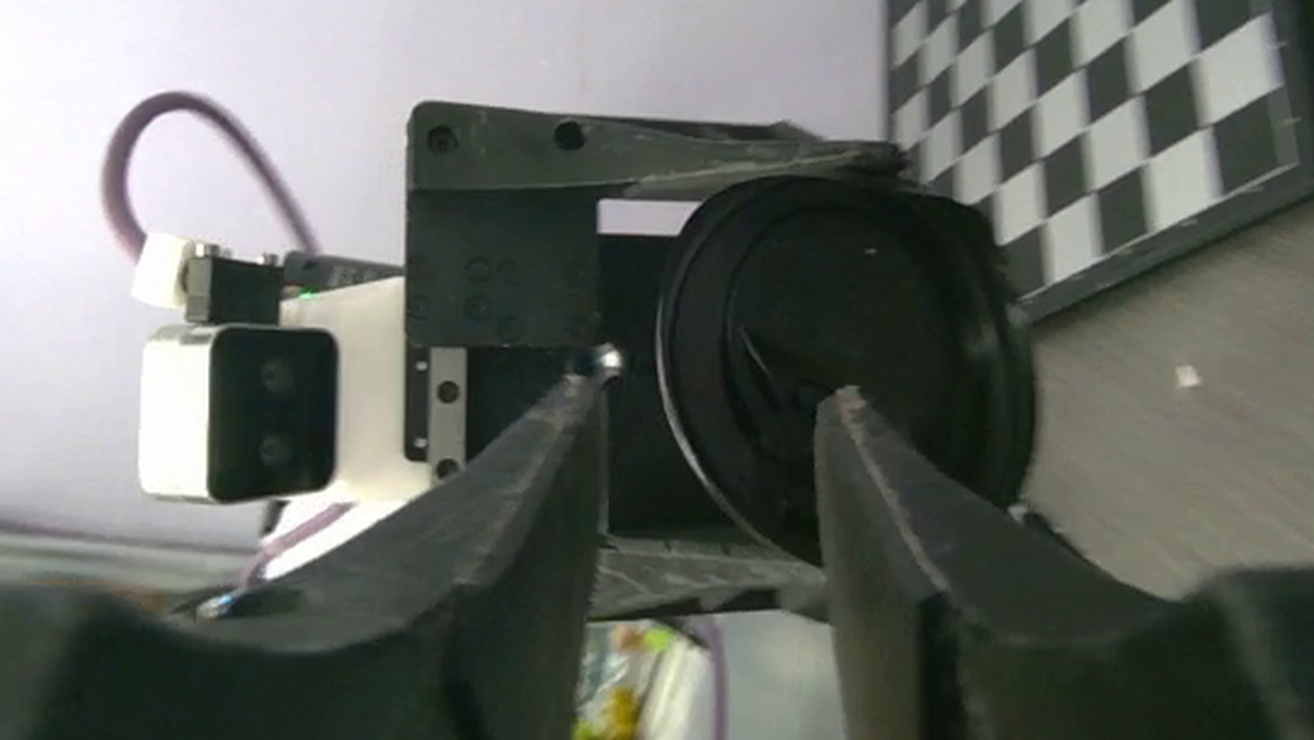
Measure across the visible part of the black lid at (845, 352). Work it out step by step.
Real span ~ 7.6 cm
Edge pixels: (666, 408), (1012, 301)
Span in pixels = sqrt((1012 - 666)**2 + (408 - 301)**2) = 362 px
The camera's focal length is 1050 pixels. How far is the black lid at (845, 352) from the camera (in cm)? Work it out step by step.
Distance = focal length * real span / span in pixels = 1050 * 7.6 / 362 = 22.0 cm
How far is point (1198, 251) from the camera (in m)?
0.452
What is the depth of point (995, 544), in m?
0.089
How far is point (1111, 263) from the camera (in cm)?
48.5
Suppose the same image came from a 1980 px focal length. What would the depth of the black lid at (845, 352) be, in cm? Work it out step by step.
Distance = focal length * real span / span in pixels = 1980 * 7.6 / 362 = 41.6 cm
